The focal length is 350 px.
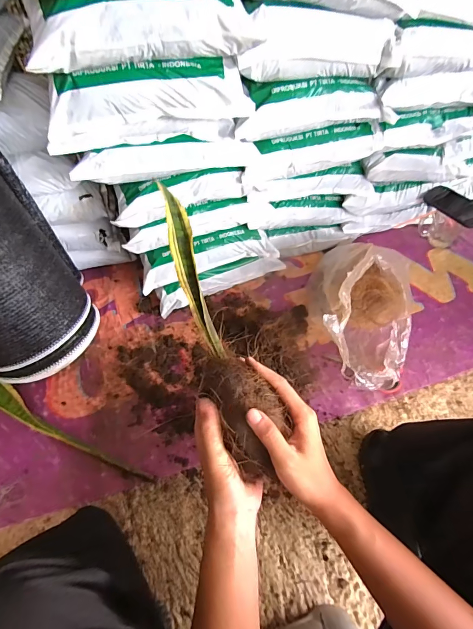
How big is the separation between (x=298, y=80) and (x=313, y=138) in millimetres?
122

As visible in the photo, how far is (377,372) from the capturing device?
756 mm

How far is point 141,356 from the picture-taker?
84.0 cm

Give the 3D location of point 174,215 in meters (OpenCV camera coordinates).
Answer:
(-0.077, -0.125, 0.441)

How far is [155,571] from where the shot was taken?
628 mm

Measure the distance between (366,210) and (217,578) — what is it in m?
0.888

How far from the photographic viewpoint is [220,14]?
52.7 cm

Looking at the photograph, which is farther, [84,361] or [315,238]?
[315,238]

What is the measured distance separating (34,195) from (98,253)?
203 mm

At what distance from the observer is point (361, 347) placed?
806 mm

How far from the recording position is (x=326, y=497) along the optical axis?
315 millimetres

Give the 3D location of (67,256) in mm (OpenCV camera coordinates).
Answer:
(-441, -151, 920)

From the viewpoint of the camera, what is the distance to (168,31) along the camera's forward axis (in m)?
0.522

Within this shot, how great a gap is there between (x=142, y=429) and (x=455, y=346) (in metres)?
0.734

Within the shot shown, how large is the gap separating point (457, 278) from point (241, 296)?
572mm

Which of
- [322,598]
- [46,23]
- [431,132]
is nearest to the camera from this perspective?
[46,23]

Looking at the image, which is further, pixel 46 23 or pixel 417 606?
pixel 46 23

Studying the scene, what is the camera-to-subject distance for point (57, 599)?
28.2 cm

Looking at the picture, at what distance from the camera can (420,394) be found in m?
0.772

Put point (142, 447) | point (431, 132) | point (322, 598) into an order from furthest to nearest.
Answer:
point (431, 132)
point (142, 447)
point (322, 598)

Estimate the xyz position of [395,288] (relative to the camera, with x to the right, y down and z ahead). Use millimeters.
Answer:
(340, -56, 754)

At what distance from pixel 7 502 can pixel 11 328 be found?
1.128 feet

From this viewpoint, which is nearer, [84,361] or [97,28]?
[97,28]
